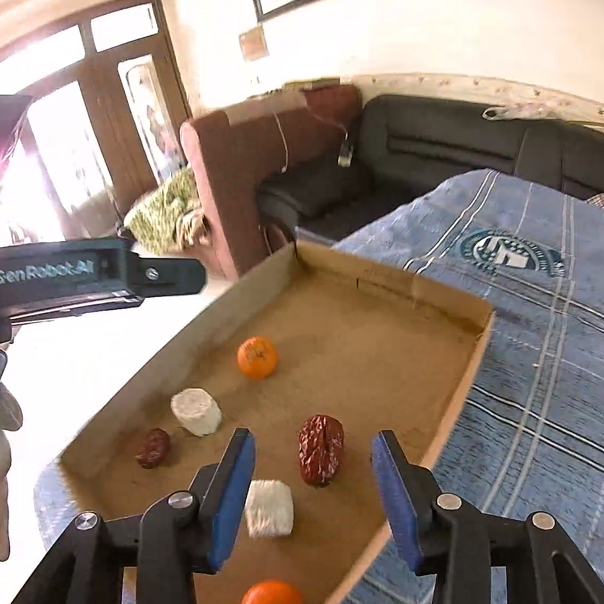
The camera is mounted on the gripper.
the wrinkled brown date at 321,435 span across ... 2.6 centimetres
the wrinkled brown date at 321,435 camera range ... 19.3 centimetres
